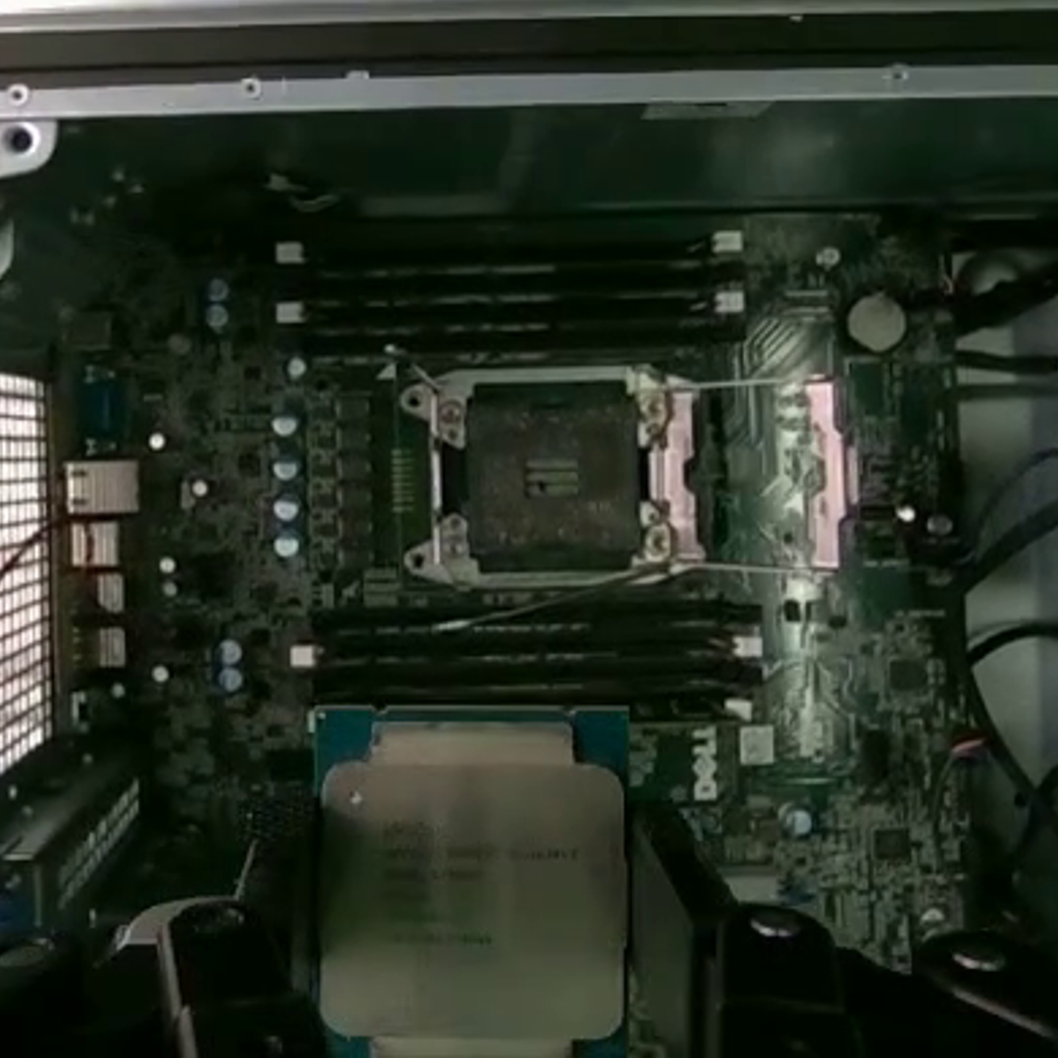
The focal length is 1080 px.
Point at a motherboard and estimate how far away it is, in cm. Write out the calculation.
Location: (481, 462)
Endpoints: (72, 548), (947, 593)
Size in pixels = sqrt((947 - 72)^2 + (593 - 548)^2) = 876 px
Actual size ≈ 29.7 cm
Depth = focal length * actual size / size in pixels = 1080 * 29.7 / 876 = 36.6 cm
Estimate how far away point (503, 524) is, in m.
0.370
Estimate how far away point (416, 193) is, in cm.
35.8
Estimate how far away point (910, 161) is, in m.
0.312
